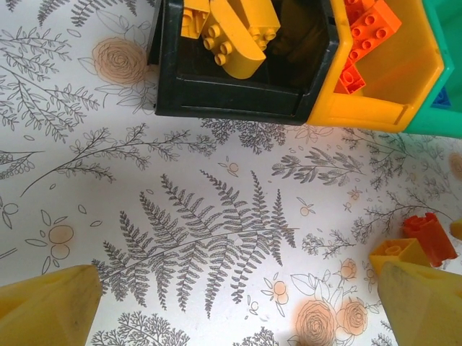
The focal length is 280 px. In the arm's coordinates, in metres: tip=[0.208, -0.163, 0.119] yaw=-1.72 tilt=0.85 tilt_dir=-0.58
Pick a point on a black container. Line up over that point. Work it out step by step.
Black container: pixel (196, 89)
Going straight down, the gripper lands at: (169, 269)
Error right in the image: about 0.001 m
Error up in the image: about 0.108 m
Image right, in the arm's axes = (cos(yaw), sin(yaw)) = (cos(-1.72), sin(-1.72)) = (-0.149, -0.989)
Image up, in the arm's axes = (-sin(yaw), cos(yaw)) = (0.989, -0.149)
Move = error right * image right + error up * image up = 0.001 * (-0.149, -0.989) + 0.108 * (0.989, -0.149) = (0.107, -0.017) m
Target = tip + move = (0.208, -0.163) + (0.107, -0.017) = (0.315, -0.180) m
Distance to move = sqrt(0.107^2 + (-0.017)^2) = 0.108 m
Lined up to begin with (within 0.02 m)? 0.108 >= 0.02, so no
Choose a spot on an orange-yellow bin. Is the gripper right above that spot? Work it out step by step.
Orange-yellow bin: pixel (400, 71)
Going straight down, the gripper lands at: (169, 269)
Error right in the image: about 0.203 m
Error up in the image: about 0.178 m
Image right, in the arm's axes = (cos(yaw), sin(yaw)) = (cos(-1.72), sin(-1.72)) = (-0.149, -0.989)
Image up, in the arm's axes = (-sin(yaw), cos(yaw)) = (0.989, -0.149)
Move = error right * image right + error up * image up = 0.203 * (-0.149, -0.989) + 0.178 * (0.989, -0.149) = (0.146, -0.227) m
Target = tip + move = (0.208, -0.163) + (0.146, -0.227) = (0.354, -0.390) m
Distance to move = sqrt(0.146^2 + (-0.227)^2) = 0.270 m
Lined up (within 0.02 m)? 0.270 >= 0.02, so no
